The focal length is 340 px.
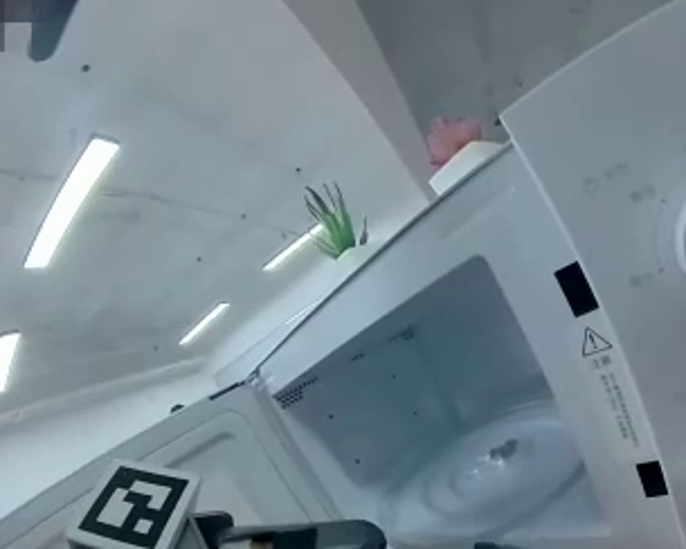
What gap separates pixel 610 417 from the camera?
11.5 cm

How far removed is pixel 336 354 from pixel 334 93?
361.8 centimetres

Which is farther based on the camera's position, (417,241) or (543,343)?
(417,241)

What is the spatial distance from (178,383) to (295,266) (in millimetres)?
2764

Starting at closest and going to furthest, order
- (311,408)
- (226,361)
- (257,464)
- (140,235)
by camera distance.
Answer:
(257,464)
(311,408)
(140,235)
(226,361)

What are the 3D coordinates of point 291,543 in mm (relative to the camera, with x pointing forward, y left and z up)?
(165, 40, -154)

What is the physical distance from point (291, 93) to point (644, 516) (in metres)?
3.66

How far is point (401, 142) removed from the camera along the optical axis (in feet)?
8.06

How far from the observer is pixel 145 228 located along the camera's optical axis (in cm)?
379.9

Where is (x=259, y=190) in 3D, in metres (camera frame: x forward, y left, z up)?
(4.259, 0.979, 1.002)

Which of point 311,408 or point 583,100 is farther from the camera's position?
point 311,408

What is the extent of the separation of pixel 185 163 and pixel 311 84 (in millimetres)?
1359

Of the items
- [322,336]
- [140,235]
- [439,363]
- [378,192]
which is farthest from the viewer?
[378,192]

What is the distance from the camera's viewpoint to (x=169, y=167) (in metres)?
3.36

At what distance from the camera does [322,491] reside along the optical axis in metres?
0.32

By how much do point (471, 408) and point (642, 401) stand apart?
422mm

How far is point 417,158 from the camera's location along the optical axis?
8.987 feet

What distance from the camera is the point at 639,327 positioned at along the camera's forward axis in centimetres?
8.2

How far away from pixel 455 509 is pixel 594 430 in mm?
191

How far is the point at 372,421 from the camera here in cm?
42.1

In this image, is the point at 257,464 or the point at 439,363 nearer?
the point at 257,464

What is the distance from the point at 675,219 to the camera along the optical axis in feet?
0.24

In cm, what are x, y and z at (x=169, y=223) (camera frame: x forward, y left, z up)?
(395.8, 194.0, 62.7)
